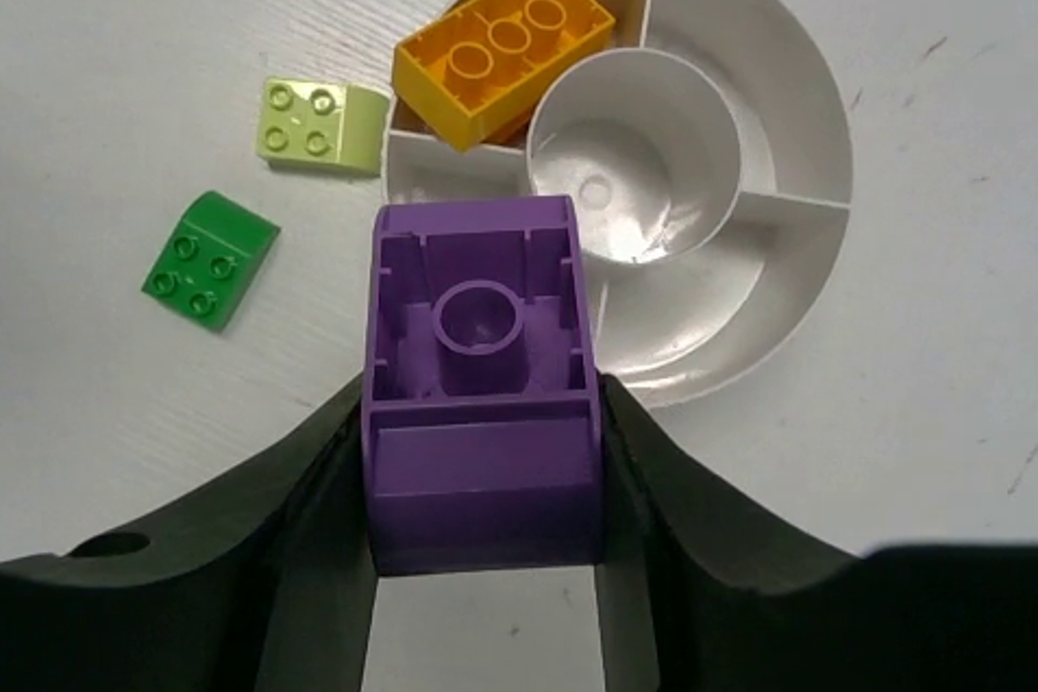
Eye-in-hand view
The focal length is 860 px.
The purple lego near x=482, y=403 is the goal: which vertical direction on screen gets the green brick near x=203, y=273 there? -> Down.
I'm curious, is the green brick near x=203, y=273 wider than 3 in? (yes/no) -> No.
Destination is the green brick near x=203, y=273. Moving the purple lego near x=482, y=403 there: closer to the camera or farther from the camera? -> Farther.
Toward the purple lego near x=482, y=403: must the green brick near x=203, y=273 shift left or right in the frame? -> Right.
